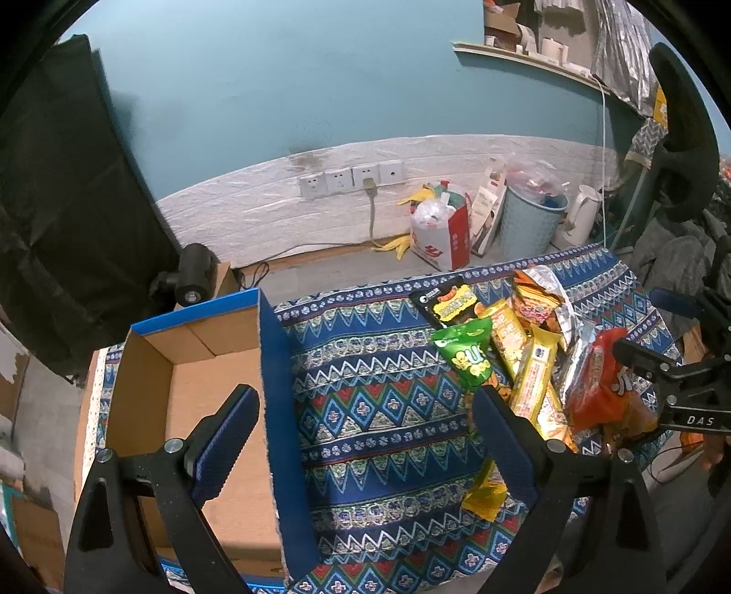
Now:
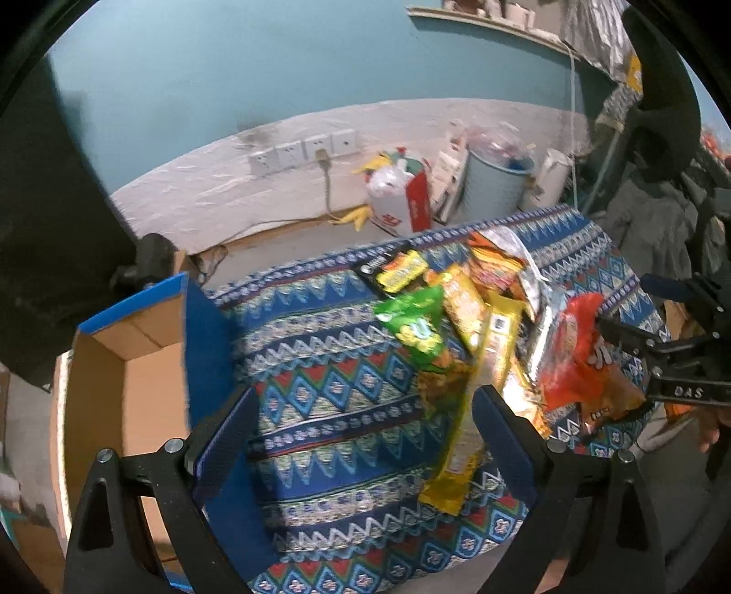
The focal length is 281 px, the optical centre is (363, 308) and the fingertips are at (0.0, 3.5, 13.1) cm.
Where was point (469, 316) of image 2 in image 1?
[513, 345]
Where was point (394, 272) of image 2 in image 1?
[448, 303]
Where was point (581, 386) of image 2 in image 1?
[604, 410]
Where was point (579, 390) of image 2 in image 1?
[602, 414]
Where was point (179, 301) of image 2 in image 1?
[252, 313]
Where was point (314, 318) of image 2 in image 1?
[373, 340]
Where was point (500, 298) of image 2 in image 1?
[540, 330]
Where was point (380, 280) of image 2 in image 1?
[436, 310]
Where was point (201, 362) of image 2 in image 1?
[271, 372]
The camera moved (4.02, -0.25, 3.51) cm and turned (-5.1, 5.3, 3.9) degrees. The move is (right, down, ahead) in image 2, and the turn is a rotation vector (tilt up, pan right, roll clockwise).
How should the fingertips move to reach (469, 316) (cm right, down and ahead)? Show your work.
In image 1: (513, 345)
Lens distortion: too large to triangulate
Depth by eye ≈ 28.6 cm
Right of the camera ≈ 11.4 cm
Down from the camera ≈ 0.9 cm
From the fingertips = (right, down, depth) - fingertips = (11.4, 0.9, 28.6) - (0.0, 3.5, 13.1) = (11.4, -2.6, 15.5) cm
Between the fingers? no
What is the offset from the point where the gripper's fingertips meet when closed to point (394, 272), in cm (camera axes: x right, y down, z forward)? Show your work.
In image 1: (448, 303)
Lens distortion: too large to triangulate
Depth by eye ≈ 34.0 cm
Right of the camera = (x - centre x) * depth / focal length = (394 - 363) * 34.0 / 281 = 3.8 cm
Down from the camera = (y - centre y) * depth / focal length = (272 - 308) * 34.0 / 281 = -4.4 cm
From the fingertips = (right, down, depth) - fingertips = (3.8, -4.4, 34.0) - (0.0, 3.5, 13.1) = (3.8, -7.9, 20.9) cm
Between the fingers? no
